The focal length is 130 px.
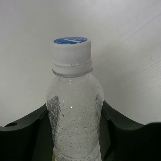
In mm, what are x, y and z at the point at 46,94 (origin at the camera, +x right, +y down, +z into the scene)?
(-70, 28, 271)

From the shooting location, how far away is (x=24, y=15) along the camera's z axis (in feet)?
0.717

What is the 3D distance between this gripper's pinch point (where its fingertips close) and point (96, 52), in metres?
0.092

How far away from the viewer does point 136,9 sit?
17.2cm

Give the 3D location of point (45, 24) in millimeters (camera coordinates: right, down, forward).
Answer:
(-56, -90, 215)

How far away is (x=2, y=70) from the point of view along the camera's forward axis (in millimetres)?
280

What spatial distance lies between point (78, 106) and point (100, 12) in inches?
5.77

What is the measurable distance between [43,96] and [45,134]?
0.190 metres

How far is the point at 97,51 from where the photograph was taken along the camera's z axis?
0.208 metres

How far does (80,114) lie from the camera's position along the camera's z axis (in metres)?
0.099

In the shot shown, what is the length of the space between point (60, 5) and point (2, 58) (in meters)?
0.161

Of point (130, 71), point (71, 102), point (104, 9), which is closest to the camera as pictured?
point (71, 102)

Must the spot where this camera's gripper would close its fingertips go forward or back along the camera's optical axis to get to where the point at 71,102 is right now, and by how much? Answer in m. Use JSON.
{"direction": "back", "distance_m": 0.051}

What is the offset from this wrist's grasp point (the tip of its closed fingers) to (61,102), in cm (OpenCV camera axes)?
(-1.1, -0.4, -4.9)

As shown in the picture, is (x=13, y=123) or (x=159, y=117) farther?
(x=159, y=117)

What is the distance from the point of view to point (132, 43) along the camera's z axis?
0.189 meters

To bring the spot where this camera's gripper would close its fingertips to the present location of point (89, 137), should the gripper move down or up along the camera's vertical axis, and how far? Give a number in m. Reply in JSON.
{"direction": "down", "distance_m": 0.027}

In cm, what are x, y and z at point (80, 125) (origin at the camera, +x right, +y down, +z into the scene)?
(0.0, 3.4, 10.1)

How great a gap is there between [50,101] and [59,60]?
3.6 centimetres

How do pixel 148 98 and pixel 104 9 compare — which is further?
pixel 148 98

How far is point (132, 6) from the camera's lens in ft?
0.565

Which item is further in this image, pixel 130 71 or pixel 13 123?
pixel 130 71

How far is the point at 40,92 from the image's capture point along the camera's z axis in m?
0.274

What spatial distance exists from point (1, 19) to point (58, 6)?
0.112m

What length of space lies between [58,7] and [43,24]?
3.7 centimetres

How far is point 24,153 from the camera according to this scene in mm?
63

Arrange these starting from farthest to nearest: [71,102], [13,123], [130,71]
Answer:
[130,71]
[71,102]
[13,123]
